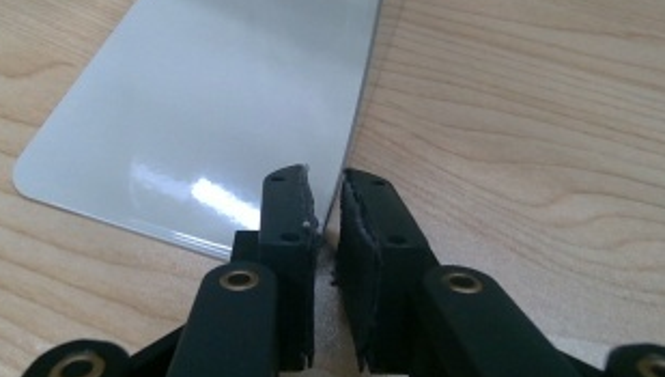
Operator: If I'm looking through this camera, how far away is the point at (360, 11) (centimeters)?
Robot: 15.9 cm
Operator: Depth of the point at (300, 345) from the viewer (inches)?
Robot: 3.0 in
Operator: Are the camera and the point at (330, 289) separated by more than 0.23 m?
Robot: Nope
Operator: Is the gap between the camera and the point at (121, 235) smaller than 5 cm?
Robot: Nope
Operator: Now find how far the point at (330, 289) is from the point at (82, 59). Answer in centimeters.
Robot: 11.0 cm
